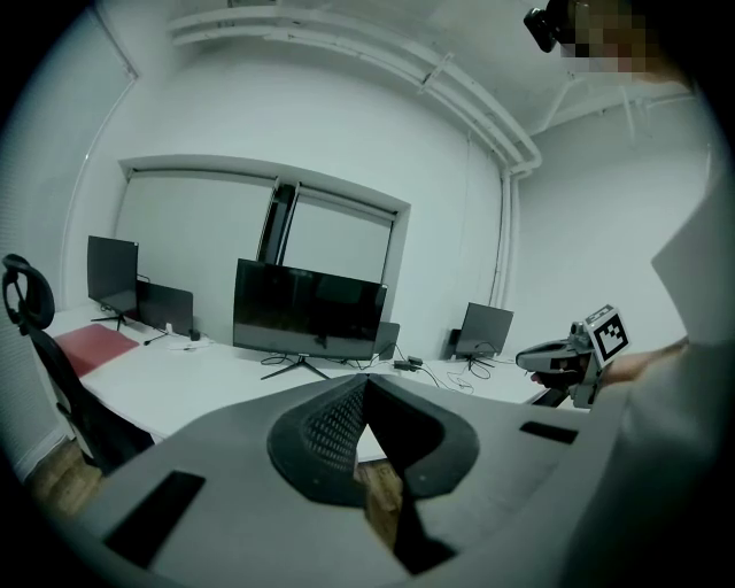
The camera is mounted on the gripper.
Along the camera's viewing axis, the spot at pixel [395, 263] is 113.2 centimeters out.
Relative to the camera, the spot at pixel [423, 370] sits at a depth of 94.4 centimeters.
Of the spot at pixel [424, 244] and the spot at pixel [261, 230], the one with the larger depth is the spot at pixel [424, 244].
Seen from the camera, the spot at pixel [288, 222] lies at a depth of 100.2 centimeters.
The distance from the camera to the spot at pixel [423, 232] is 110.6 centimeters.
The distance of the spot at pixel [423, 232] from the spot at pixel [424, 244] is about 7.8 centimeters.
